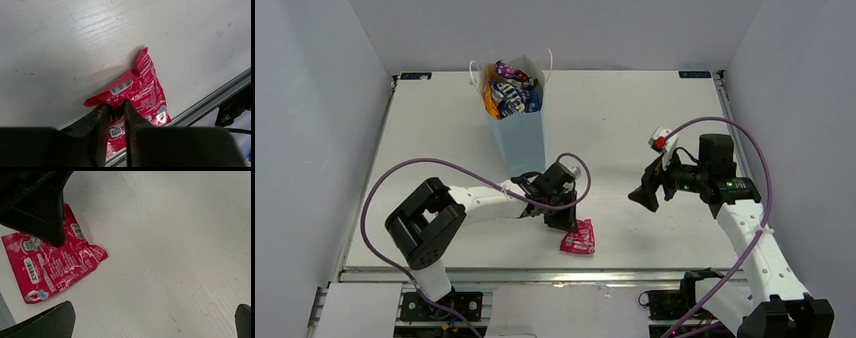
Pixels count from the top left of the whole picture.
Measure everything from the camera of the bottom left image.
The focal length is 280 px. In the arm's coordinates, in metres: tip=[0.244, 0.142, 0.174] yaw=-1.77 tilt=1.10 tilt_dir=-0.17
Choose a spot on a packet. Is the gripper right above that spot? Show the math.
Packet: at (51, 264)
Going straight down, the gripper lands at: (170, 325)
Error right in the image ≈ -0.137 m
Error up in the image ≈ 0.069 m
Image right, in the arm's axes = (cos(yaw), sin(yaw)) = (cos(-1.77), sin(-1.77)) = (-0.198, -0.980)
Image up, in the arm's axes = (-sin(yaw), cos(yaw)) = (0.980, -0.198)
Move = error right × image right + error up × image up = -0.137 × (-0.198, -0.980) + 0.069 × (0.980, -0.198) = (0.095, 0.121) m
New position = tip + move = (0.244, 0.142) + (0.095, 0.121) = (0.339, 0.263) m
Length of the move = √(0.095² + 0.121²) = 0.154 m
Lined up (within 0.02 m)? 0.154 ≥ 0.02, so no
